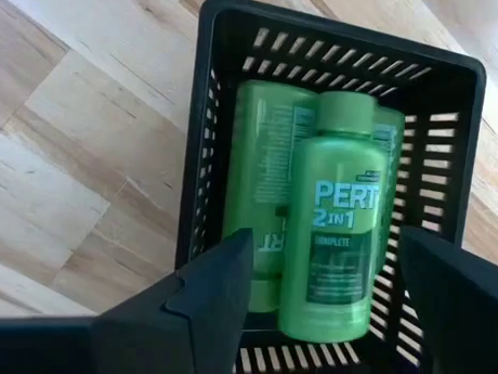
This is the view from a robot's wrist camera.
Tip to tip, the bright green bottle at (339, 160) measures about 9.8 cm.
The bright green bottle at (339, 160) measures 3.6 cm across.
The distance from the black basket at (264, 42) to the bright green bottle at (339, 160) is 5.1 cm.
